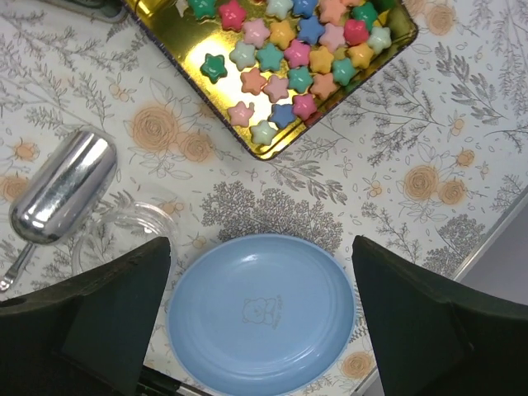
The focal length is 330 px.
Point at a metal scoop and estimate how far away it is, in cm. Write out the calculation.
Position in the image: (64, 190)
Opposite edges: (25, 191), (73, 231)
Apparent size = √((73 - 25)² + (231 - 191)²) = 62 px
Real size ≈ 5.2 cm
Depth = focal length × real size / apparent size = 330 × 5.2 / 62 = 27.7 cm
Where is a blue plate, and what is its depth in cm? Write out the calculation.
Position in the image: (261, 317)
Opposite edges: (167, 315), (355, 315)
Apparent size = 355 - 167 = 188 px
Real size ≈ 19.8 cm
Depth = focal length × real size / apparent size = 330 × 19.8 / 188 = 34.8 cm
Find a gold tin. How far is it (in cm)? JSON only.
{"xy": [184, 37], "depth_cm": 27.9}
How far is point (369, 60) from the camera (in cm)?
29.4
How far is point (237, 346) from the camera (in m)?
0.367
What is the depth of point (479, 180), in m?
0.358
